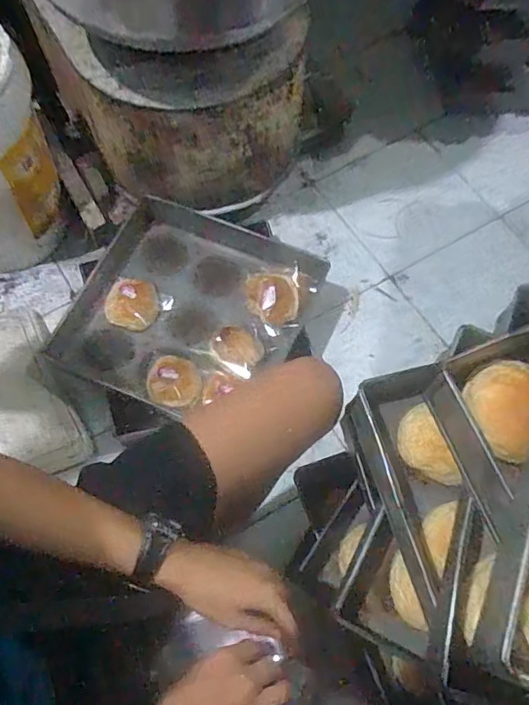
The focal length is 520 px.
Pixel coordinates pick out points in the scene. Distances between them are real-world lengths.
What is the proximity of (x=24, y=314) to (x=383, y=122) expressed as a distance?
89.7 cm

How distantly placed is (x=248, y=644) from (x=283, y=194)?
93.8 centimetres

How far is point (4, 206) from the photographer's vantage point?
910 mm

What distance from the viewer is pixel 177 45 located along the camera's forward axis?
2.643 feet

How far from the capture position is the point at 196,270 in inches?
42.01

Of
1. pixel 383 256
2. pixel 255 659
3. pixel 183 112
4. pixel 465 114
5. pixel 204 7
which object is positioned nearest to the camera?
pixel 255 659

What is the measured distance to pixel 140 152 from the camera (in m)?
0.984

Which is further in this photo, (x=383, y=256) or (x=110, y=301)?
(x=383, y=256)

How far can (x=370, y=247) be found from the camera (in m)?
1.171

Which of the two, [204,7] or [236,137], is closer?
[204,7]

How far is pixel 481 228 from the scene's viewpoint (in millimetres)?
1197

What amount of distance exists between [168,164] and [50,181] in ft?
0.713

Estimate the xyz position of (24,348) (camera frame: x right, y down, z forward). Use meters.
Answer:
(-0.450, -0.004, 0.953)

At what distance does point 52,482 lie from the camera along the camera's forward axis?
0.425 m

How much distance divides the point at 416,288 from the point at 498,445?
726mm

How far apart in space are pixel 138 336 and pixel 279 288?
278 mm

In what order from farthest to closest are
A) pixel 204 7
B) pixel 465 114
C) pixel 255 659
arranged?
pixel 465 114 > pixel 204 7 > pixel 255 659

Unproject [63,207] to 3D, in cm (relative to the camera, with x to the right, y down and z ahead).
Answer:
(-38.6, -27.1, 101.6)

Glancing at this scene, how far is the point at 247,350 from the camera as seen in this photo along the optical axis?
0.932 m

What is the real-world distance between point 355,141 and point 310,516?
872 millimetres

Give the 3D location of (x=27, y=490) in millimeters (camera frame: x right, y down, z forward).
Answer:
(-200, 116, 412)

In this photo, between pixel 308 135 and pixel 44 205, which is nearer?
pixel 44 205

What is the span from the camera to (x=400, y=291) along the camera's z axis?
1.141m
